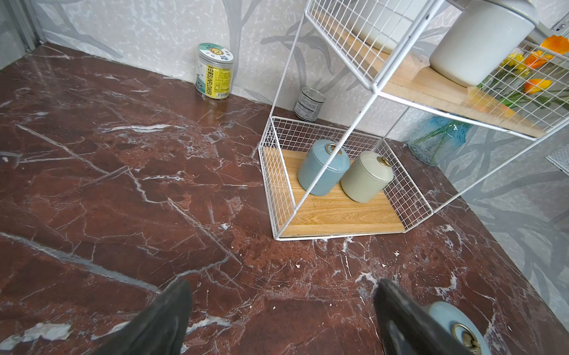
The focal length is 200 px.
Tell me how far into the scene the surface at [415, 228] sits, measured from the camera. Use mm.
461 mm

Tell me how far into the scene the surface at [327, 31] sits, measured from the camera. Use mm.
221 mm

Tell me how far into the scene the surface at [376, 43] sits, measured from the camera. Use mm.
222 mm

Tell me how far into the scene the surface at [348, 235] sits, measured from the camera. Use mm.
373 mm

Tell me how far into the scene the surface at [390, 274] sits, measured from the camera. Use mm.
356 mm

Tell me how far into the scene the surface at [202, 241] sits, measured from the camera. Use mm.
274 mm

